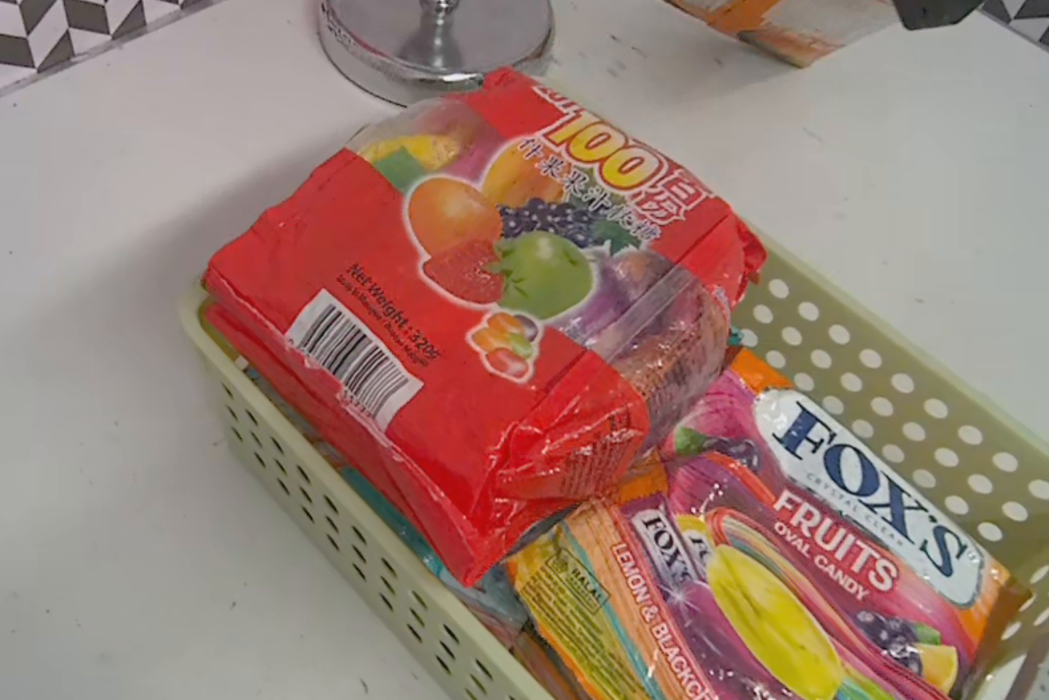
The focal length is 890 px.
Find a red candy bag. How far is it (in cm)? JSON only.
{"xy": [481, 297], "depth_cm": 31.1}
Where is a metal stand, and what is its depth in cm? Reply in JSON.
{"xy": [436, 15], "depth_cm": 55.6}
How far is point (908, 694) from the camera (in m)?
0.295
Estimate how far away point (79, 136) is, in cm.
49.9
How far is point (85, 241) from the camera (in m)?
0.455
